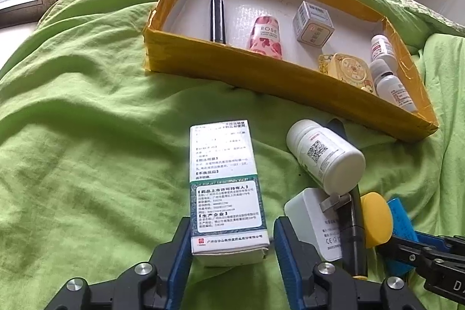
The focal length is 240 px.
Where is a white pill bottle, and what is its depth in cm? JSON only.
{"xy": [325, 154], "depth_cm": 13.6}
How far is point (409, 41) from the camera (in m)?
0.325
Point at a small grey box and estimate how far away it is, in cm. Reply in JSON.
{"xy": [314, 22], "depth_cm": 21.7}
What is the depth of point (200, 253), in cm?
9.3
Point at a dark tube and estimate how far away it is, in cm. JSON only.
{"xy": [217, 14], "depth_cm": 21.2}
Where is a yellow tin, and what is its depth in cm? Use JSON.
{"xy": [348, 68], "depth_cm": 20.5}
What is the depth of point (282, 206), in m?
0.156
